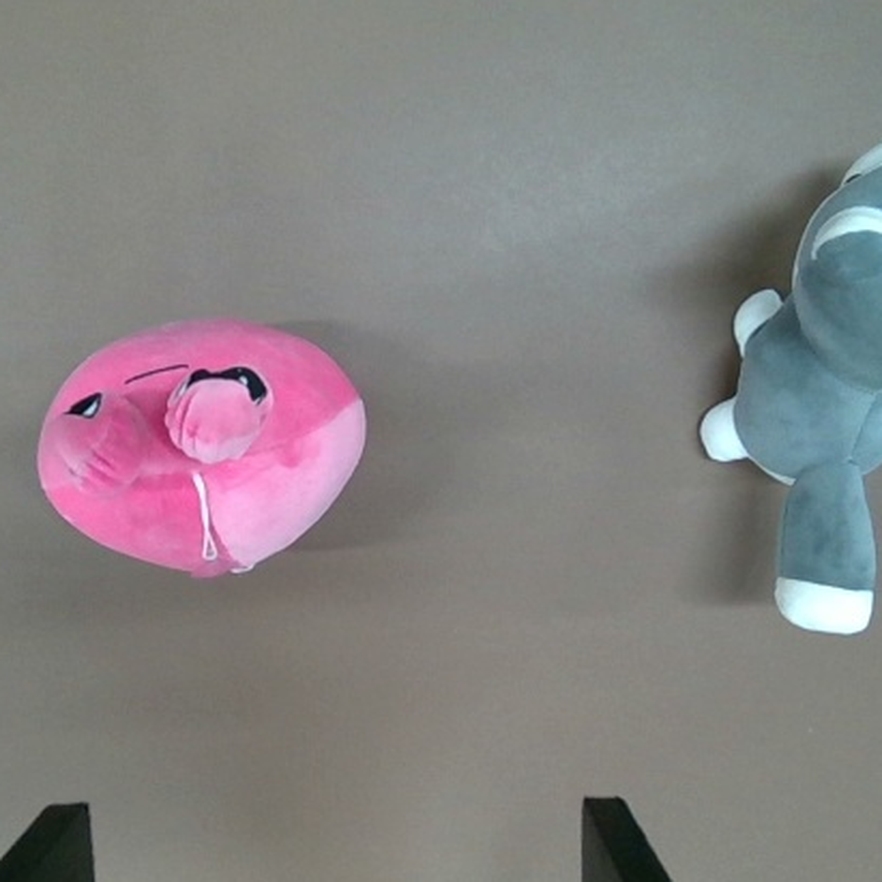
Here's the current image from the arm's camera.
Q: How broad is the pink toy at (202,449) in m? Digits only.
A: 0.161
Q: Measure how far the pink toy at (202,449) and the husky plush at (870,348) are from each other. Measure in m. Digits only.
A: 0.338
